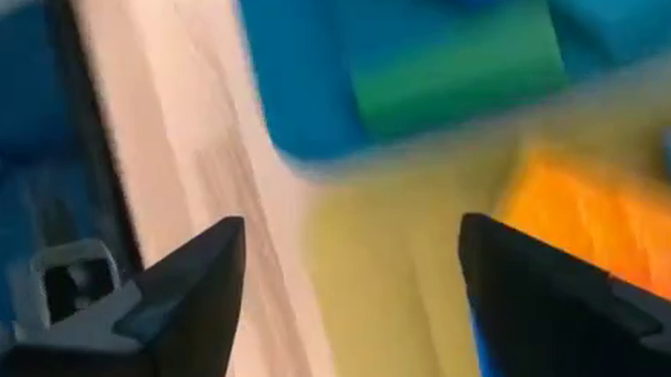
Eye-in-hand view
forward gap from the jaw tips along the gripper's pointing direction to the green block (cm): 8
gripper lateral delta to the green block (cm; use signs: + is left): -5
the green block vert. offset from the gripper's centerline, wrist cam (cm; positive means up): +2
